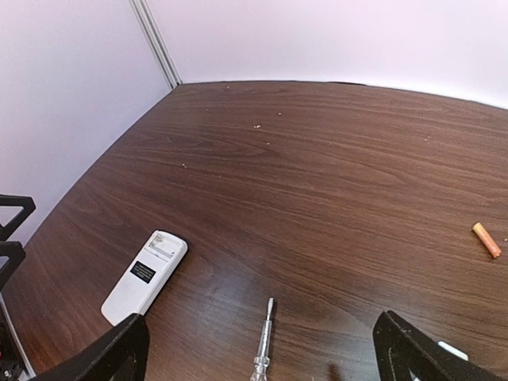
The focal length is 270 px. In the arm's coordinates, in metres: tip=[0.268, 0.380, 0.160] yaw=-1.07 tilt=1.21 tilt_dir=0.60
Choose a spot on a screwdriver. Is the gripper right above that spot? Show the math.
Screwdriver: at (262, 360)
Spot straight below the gripper: (308, 369)
Gap right in the image ≈ -0.041 m
Gap up in the image ≈ 0.011 m
Image right, in the arm's axes = (cos(yaw), sin(yaw)) = (cos(-1.07), sin(-1.07)) = (0.480, -0.877)
Image up, in the arm's axes = (-sin(yaw), cos(yaw)) = (0.877, 0.480)
Move = gap right × image right + gap up × image up = -0.041 × (0.480, -0.877) + 0.011 × (0.877, 0.480) = (-0.010, 0.041) m
Goal = tip + move = (0.268, 0.380) + (-0.010, 0.041) = (0.258, 0.421) m
Length of the move = √((-0.010)² + 0.041²) = 0.042 m
Lined up (within 0.02 m)? 0.042 ≥ 0.02, so no
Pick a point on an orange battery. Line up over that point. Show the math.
Orange battery: at (479, 229)
Spot straight below the gripper: (308, 369)
Gap right in the image ≈ 0.204 m
Gap up in the image ≈ 0.096 m
Image right, in the arm's axes = (cos(yaw), sin(yaw)) = (cos(-1.07), sin(-1.07)) = (0.480, -0.877)
Image up, in the arm's axes = (-sin(yaw), cos(yaw)) = (0.877, 0.480)
Move = gap right × image right + gap up × image up = 0.204 × (0.480, -0.877) + 0.096 × (0.877, 0.480) = (0.182, -0.133) m
Goal = tip + move = (0.268, 0.380) + (0.182, -0.133) = (0.450, 0.247) m
Length of the move = √(0.182² + (-0.133)²) = 0.225 m
Lined up before moving (within 0.02 m)? 0.225 ≥ 0.02, so no
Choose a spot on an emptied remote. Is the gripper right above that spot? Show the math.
Emptied remote: at (145, 277)
Spot straight below the gripper: (308, 369)
Gap right in the image ≈ -0.171 m
Gap up in the image ≈ 0.100 m
Image right, in the arm's axes = (cos(yaw), sin(yaw)) = (cos(-1.07), sin(-1.07)) = (0.480, -0.877)
Image up, in the arm's axes = (-sin(yaw), cos(yaw)) = (0.877, 0.480)
Move = gap right × image right + gap up × image up = -0.171 × (0.480, -0.877) + 0.100 × (0.877, 0.480) = (0.006, 0.198) m
Goal = tip + move = (0.268, 0.380) + (0.006, 0.198) = (0.274, 0.578) m
Length of the move = √(0.006² + 0.198²) = 0.198 m
Lined up (within 0.02 m)? 0.198 ≥ 0.02, so no
